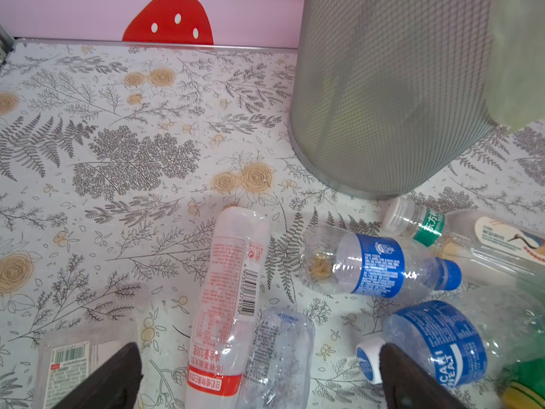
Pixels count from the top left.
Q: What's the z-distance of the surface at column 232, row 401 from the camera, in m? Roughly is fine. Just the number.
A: 0.19
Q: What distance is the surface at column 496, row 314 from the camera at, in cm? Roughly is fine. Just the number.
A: 21
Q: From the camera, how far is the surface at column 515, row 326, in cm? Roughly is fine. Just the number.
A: 21
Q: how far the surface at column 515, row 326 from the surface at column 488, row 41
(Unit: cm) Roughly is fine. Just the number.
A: 21
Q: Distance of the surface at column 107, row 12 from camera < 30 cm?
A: no
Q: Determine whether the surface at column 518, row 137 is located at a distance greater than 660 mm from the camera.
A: no
